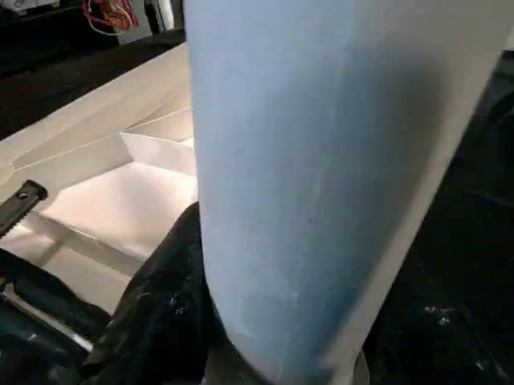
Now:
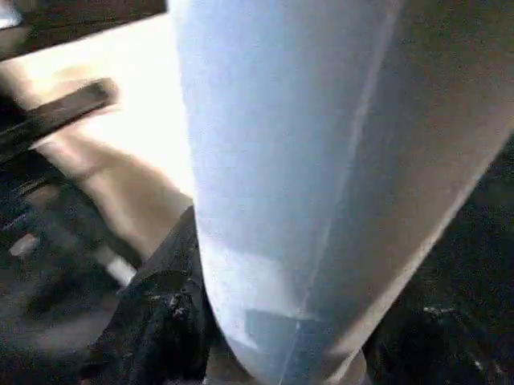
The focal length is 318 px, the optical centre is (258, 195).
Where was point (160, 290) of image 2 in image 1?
on the gripper
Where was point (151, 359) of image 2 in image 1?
on the gripper
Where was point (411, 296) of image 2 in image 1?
on the gripper
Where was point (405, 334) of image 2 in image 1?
on the gripper
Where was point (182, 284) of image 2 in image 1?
on the gripper
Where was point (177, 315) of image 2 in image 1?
on the gripper
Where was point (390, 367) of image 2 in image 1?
on the gripper
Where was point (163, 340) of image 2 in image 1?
on the gripper
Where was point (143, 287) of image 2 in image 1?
on the gripper
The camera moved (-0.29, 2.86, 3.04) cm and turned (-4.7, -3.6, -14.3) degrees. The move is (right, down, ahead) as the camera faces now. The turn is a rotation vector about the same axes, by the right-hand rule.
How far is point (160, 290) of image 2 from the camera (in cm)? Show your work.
Match in image 1: it moves with the camera, so can't triangulate
Estimated depth ~ 6.7 cm
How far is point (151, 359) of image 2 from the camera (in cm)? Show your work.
Match in image 1: it moves with the camera, so can't triangulate
Estimated depth ~ 5.7 cm
